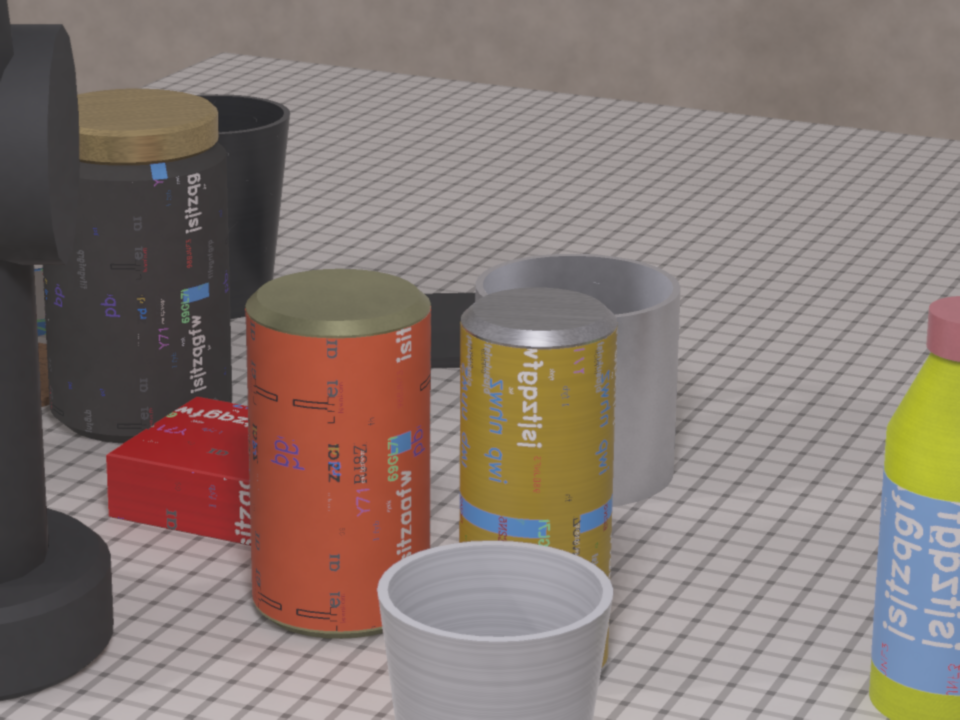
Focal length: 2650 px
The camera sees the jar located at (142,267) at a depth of 110cm.
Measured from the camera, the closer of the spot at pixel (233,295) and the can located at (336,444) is the can located at (336,444).
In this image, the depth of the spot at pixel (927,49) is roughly 360cm.
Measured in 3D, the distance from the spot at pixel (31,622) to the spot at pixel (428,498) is 15cm.
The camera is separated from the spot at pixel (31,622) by 90cm.
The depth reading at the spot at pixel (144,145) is 109cm.
